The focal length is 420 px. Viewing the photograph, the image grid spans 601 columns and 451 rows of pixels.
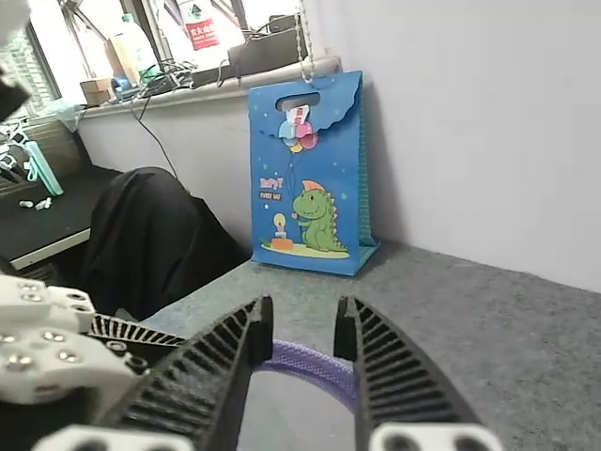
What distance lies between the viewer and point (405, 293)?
502 millimetres

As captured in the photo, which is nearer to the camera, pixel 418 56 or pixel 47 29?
pixel 418 56

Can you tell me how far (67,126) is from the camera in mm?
2560

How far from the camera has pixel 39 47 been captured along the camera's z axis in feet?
8.280

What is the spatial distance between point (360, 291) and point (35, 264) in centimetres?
127.4

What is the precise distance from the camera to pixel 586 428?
12.10 inches

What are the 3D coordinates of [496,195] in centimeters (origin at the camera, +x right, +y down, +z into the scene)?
(21.9, -3.5, 49.9)

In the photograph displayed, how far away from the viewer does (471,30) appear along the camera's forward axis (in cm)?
45.0

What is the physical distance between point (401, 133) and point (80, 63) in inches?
109.05

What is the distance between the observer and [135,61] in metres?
1.806

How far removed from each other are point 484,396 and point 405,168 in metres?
0.318

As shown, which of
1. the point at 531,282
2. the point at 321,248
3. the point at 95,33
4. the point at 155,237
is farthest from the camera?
the point at 95,33

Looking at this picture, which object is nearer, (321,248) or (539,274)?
(539,274)

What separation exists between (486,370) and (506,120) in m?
0.261

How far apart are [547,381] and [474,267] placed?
0.183m

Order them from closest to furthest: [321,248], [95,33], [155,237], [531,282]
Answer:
[531,282] < [321,248] < [155,237] < [95,33]

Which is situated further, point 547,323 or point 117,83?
point 117,83

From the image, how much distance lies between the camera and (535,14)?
39.9 centimetres

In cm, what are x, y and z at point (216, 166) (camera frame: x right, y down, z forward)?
(-23.8, -15.2, 108.6)

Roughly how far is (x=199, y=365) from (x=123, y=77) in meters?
2.039

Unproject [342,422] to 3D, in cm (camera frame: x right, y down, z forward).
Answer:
(2.8, 16.6, 35.9)

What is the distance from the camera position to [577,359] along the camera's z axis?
1.197ft

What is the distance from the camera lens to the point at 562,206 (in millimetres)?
447
